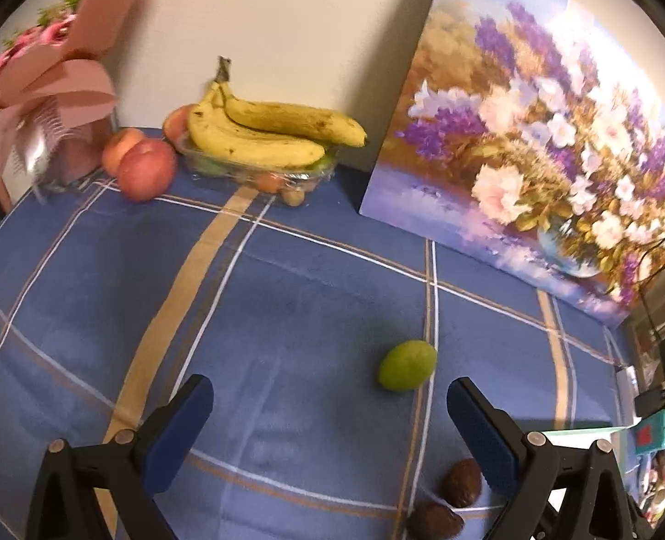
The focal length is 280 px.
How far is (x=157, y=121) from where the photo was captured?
334mm

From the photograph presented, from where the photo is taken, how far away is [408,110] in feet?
0.813

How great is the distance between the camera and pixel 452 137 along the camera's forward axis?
0.839ft

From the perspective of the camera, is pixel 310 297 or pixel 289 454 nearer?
pixel 289 454

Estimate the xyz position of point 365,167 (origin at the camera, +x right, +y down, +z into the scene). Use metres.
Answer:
(0.047, -0.150, 0.390)

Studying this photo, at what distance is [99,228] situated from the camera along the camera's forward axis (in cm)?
23.9

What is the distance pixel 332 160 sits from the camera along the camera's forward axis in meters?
0.301

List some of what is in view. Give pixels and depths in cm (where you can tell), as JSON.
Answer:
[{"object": "pink bouquet", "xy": [39, 100]}, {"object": "green fruit", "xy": [407, 366], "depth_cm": 20.0}, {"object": "flower painting", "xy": [530, 146], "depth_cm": 23.5}]

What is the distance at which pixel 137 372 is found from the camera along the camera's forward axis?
0.564ft

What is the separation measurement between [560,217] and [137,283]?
485 mm

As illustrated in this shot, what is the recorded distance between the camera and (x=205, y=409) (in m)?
0.089

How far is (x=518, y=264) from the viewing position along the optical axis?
328mm

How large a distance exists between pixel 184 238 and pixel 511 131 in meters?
0.362

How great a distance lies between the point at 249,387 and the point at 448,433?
0.566 ft

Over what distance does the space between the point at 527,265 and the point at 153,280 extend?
1.473 ft

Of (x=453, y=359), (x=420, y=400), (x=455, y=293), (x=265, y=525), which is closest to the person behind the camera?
(x=265, y=525)

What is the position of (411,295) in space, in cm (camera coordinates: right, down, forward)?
(8.0, 2.5, 27.5)

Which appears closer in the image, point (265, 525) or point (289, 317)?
point (265, 525)
